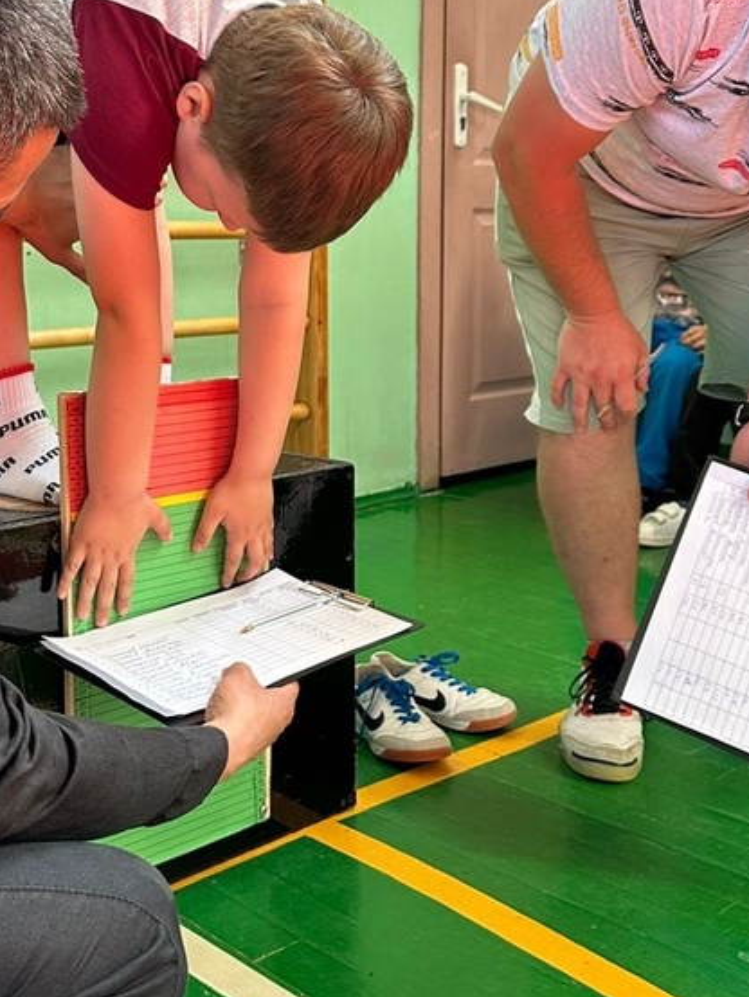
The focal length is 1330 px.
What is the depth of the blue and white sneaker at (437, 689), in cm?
187.0
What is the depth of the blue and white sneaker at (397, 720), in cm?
177.0
